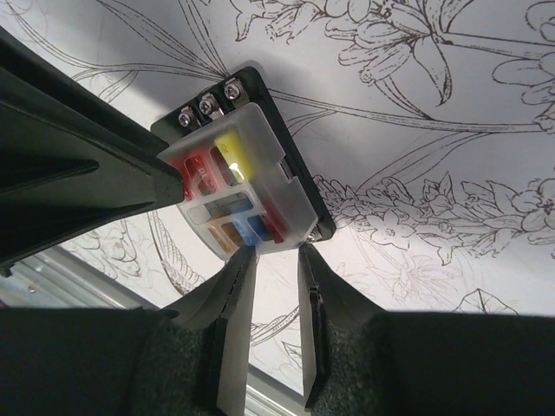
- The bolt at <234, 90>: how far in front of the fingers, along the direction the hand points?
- About 4.5 centimetres, forward only.
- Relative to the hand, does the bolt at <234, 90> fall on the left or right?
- Left!
